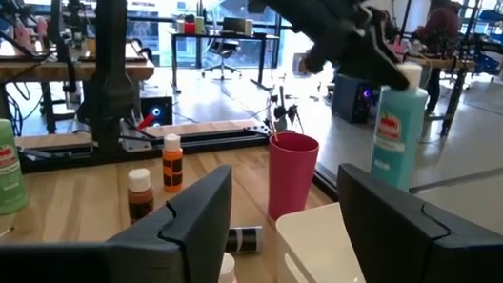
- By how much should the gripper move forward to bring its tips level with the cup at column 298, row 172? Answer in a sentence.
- Along the gripper's pointing direction, the cup at column 298, row 172 lies ahead of the fingertips by 30.8 cm.
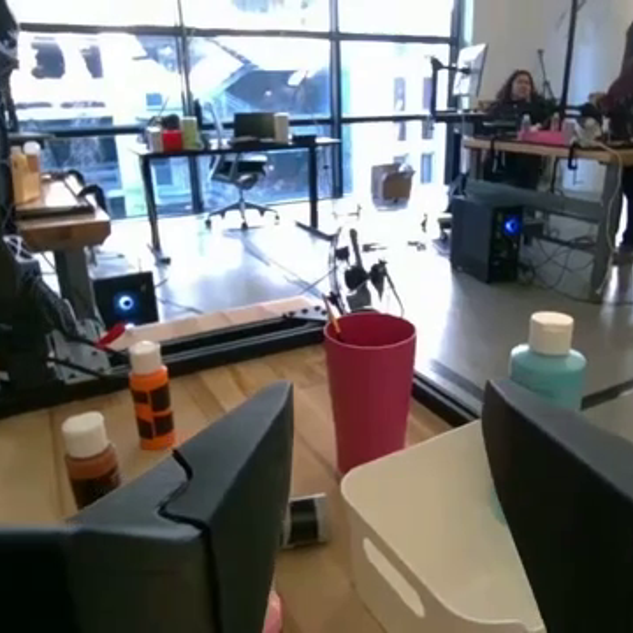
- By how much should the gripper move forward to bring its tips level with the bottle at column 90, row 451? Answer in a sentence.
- Along the gripper's pointing direction, the bottle at column 90, row 451 lies ahead of the fingertips by 23.8 cm.
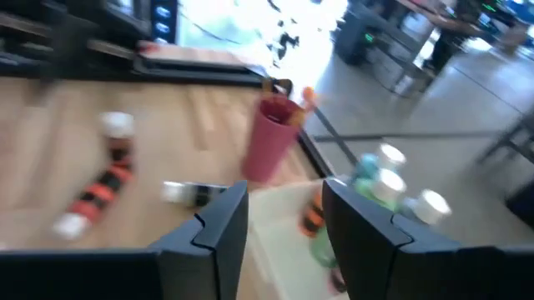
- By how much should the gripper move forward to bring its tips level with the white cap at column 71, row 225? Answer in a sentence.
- Along the gripper's pointing direction, the white cap at column 71, row 225 lies ahead of the fingertips by 15.0 cm.
